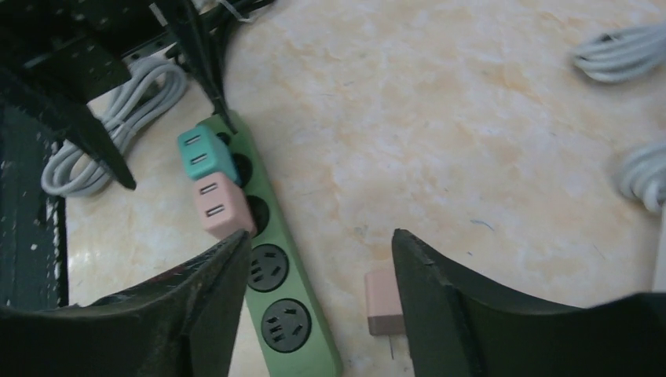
**Question:** If y grows downward from the top of the photo, does the green power strip have a smaller y than the pink USB plug at [225, 216]?
1) no
2) yes
**Answer:** 1)

**Question:** If the teal USB plug at [206, 159] gets towed away from the middle of the image, which side goes last, left or right?
1) right
2) left
**Answer:** 1)

